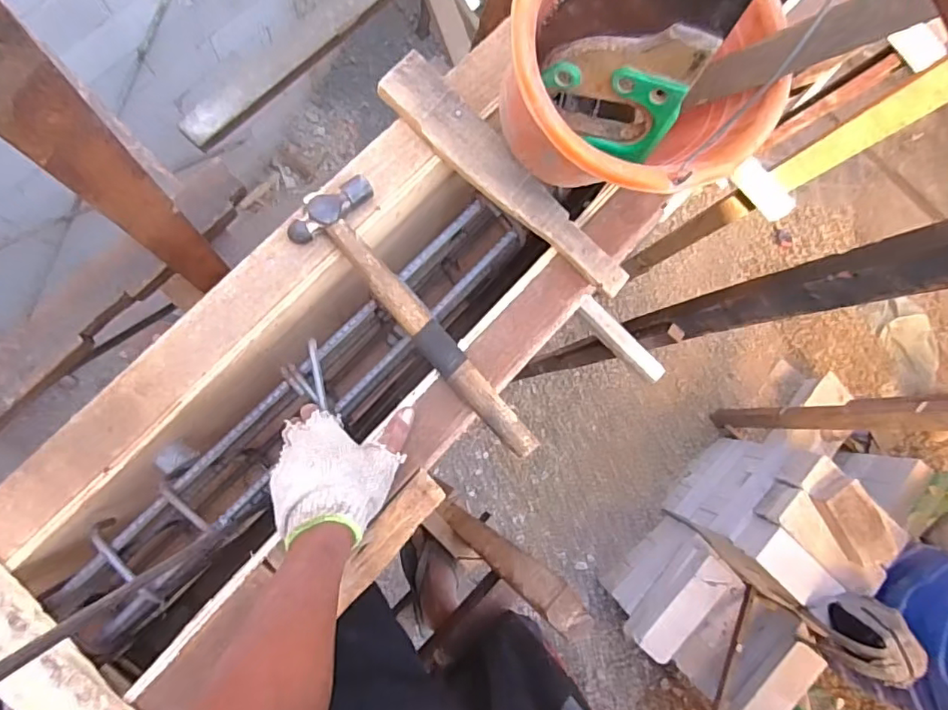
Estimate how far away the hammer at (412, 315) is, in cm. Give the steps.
Edges: (298, 216), (538, 445)
True size across the view ≈ 33.2 cm
Size in the image = √((538 − 298)² + (445 − 216)²) = 332 px
Focal length ≈ 560 px
Depth = focal length × true size / size in the image = 560 × 33.2 / 332 = 56.0 cm
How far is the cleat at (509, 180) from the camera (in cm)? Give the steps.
Edges: (393, 68), (618, 293)
True size across the view ≈ 34.0 cm
Size in the image = √((618 − 393)² + (293 − 68)²) = 318 px
Depth = focal length × true size / size in the image = 560 × 34.0 / 318 = 59.9 cm
